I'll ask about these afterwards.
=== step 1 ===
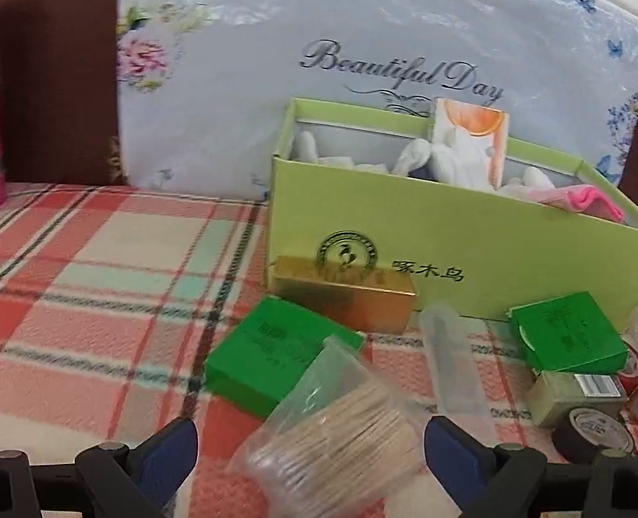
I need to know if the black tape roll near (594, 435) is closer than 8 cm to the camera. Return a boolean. false
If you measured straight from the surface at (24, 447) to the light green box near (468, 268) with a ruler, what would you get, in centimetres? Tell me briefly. 26.0 cm
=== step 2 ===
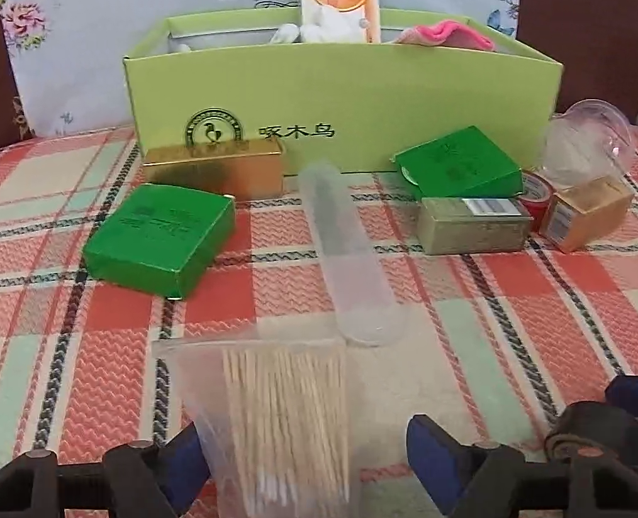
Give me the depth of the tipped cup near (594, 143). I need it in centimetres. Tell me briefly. I'd estimate 27.6 cm.
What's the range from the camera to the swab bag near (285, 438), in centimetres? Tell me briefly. Somewhere near 12.9 cm.
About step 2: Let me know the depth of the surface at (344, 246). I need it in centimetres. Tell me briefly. Close to 24.3 cm.
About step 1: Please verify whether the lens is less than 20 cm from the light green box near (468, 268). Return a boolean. false
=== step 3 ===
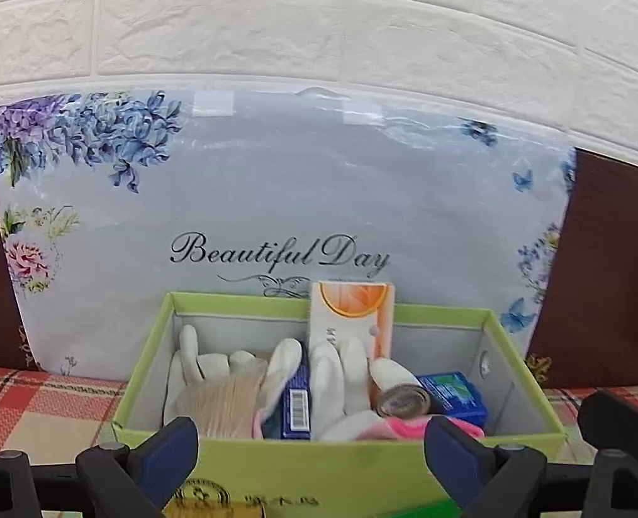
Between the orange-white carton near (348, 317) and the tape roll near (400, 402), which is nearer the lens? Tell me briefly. The tape roll is nearer the lens.
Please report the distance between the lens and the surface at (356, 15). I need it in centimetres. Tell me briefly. The surface at (356, 15) sits about 31.7 cm away.
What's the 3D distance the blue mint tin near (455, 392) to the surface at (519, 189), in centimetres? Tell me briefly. Roughly 17.1 cm.
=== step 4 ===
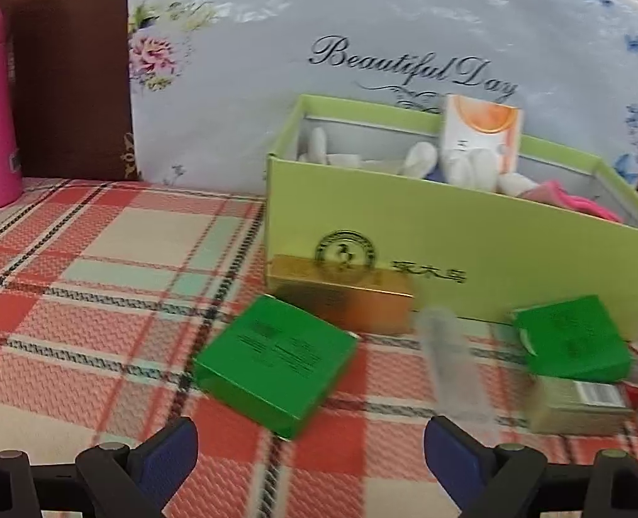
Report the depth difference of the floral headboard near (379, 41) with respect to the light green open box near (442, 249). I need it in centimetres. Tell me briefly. About 8.4 cm further away.
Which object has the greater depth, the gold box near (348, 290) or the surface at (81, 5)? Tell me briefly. The surface at (81, 5), it's more distant.
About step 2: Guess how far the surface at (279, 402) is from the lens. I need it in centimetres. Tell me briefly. Roughly 13.7 cm.
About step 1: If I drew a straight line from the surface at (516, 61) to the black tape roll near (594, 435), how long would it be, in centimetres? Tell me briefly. Close to 30.5 cm.
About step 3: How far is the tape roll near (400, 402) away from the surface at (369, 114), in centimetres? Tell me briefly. Approximately 20.4 cm.
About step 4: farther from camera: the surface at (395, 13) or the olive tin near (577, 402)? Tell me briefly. The surface at (395, 13), by depth.
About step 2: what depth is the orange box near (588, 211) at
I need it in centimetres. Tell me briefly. 23.9 cm or so.
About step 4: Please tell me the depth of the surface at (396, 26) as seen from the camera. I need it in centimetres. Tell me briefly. Maybe 33.6 cm.
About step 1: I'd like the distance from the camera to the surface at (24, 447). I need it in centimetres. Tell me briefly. Maybe 16.7 cm.
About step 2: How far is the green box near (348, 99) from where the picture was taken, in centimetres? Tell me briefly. About 26.9 cm.
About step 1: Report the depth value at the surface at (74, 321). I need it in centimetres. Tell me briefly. About 23.9 cm from the camera.
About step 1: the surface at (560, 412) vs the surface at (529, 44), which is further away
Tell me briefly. The surface at (529, 44) is deeper.
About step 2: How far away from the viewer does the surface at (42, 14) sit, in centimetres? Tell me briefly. Estimated at 31.8 cm.
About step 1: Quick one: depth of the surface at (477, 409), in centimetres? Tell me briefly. It's about 22.6 cm away.
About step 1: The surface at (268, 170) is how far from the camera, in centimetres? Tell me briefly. About 40.9 cm.
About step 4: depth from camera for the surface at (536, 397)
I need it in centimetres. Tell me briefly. About 21.9 cm from the camera.
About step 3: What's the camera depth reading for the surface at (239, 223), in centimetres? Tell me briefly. I'd say 35.1 cm.
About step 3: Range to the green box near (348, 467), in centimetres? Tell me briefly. The depth is 24.5 cm.
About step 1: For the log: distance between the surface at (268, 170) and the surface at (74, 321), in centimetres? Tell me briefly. The distance is about 22.5 cm.
